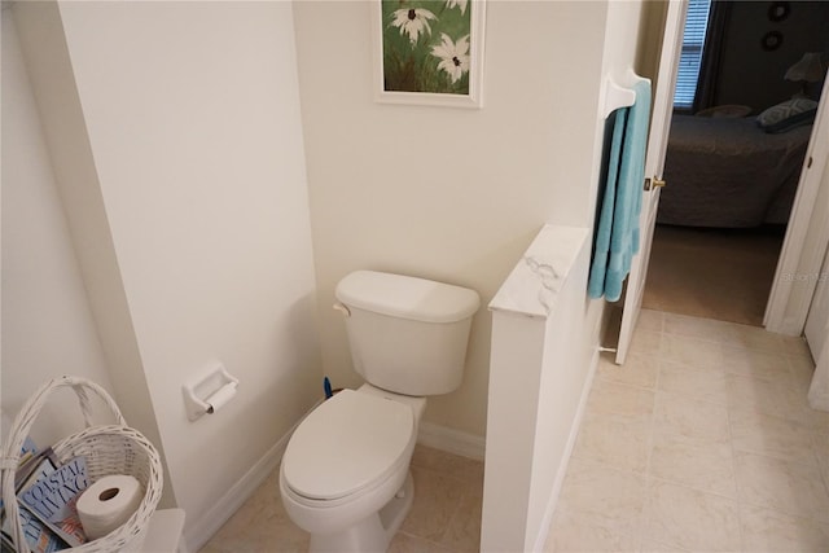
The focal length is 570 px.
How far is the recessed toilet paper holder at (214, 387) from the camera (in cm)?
164.0
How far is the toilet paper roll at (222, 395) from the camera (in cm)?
162.8
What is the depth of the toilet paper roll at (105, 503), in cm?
116.0
